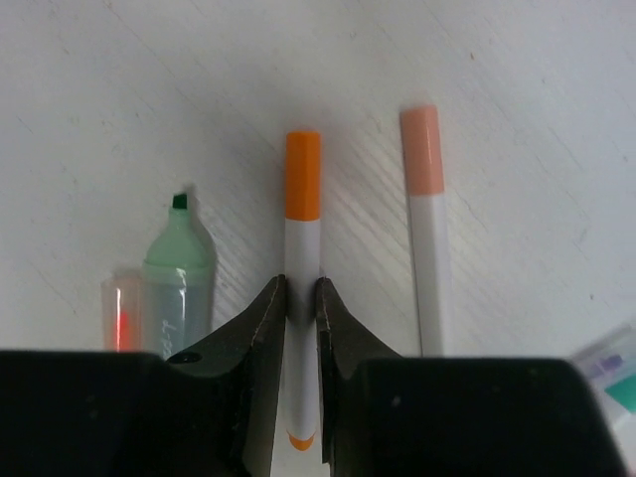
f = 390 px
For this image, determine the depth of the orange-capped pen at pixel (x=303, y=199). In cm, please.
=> about 14 cm
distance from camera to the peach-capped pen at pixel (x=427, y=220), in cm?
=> about 14 cm
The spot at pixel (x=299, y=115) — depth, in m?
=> about 0.14 m
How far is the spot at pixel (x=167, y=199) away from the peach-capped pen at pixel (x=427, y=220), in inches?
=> about 4 in
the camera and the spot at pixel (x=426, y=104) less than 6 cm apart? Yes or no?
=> no
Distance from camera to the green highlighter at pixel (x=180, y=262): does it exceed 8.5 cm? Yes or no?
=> yes
